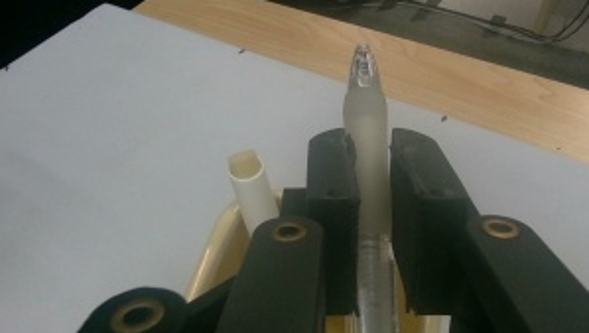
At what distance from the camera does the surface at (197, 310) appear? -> Roughly 0.07 m.
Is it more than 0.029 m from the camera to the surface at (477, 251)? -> Yes.
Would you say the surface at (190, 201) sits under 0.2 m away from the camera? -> No.
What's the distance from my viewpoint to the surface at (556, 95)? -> Maybe 0.34 m.
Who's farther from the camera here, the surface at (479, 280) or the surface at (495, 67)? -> Farther: the surface at (495, 67)
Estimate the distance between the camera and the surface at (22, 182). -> Maybe 0.35 m.
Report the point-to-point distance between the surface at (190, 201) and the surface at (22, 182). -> I'd say 0.14 m.
